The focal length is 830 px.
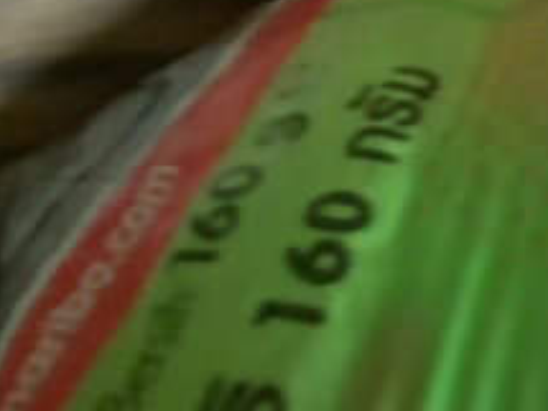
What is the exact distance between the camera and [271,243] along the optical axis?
63 mm

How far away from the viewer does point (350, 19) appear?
0.258 ft

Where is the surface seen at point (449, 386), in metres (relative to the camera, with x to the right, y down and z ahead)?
(0.011, 0.011, 0.054)

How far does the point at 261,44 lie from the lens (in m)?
0.082

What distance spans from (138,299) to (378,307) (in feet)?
0.060

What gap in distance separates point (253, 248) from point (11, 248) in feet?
0.090

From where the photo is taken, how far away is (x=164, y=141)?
0.246 feet

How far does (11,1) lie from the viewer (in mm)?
74

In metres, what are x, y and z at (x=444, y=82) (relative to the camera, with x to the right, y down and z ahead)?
(0.014, -0.010, 0.071)

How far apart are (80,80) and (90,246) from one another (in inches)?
0.83

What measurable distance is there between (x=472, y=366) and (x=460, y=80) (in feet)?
0.086

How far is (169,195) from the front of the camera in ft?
0.229

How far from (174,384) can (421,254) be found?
0.064ft

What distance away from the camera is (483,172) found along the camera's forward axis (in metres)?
0.064

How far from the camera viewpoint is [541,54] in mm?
71

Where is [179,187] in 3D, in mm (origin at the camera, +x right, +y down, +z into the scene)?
(-8, -2, 70)

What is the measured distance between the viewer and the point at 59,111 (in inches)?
3.25
